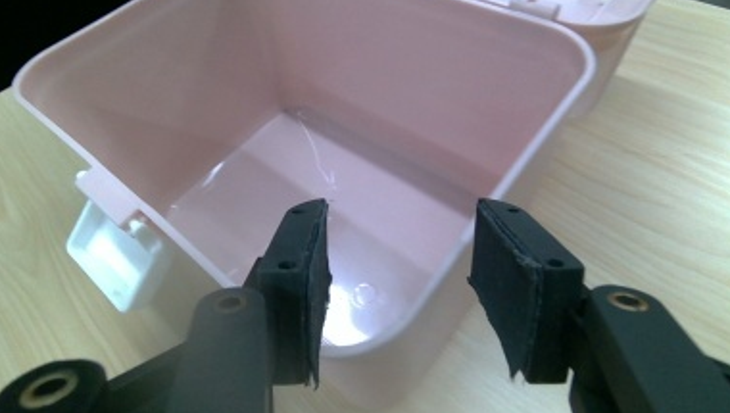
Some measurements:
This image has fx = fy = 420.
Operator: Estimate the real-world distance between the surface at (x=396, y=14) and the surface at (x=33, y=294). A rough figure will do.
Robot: 29 cm
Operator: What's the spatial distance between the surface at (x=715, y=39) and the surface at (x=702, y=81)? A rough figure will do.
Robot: 5 cm
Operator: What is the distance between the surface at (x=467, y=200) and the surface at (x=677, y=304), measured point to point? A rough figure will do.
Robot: 13 cm
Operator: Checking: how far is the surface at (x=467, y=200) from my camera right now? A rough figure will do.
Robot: 27 cm
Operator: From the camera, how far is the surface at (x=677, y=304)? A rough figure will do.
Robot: 23 cm
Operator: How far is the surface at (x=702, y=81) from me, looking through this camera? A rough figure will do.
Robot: 31 cm
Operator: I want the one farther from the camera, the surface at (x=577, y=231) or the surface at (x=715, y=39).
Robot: The surface at (x=715, y=39)
